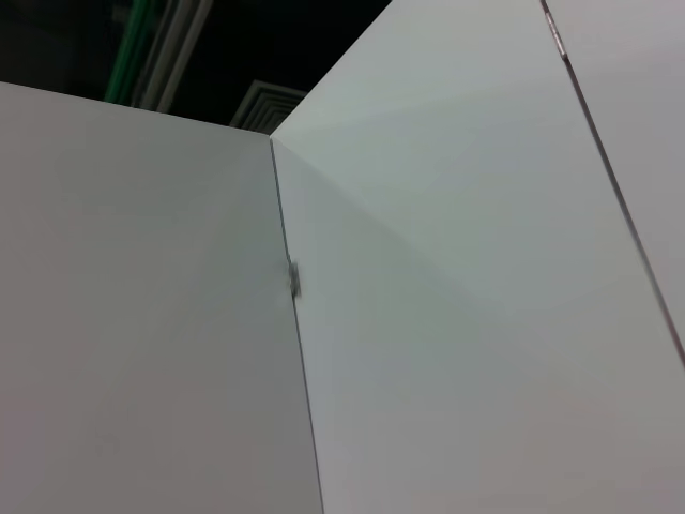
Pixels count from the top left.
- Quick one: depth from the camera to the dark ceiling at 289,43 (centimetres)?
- 305.7 cm
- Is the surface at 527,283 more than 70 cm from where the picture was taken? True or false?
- False
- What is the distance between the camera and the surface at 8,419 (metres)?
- 0.558 m
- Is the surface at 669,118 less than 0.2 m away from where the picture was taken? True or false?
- False
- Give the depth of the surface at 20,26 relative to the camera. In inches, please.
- 108.1 in
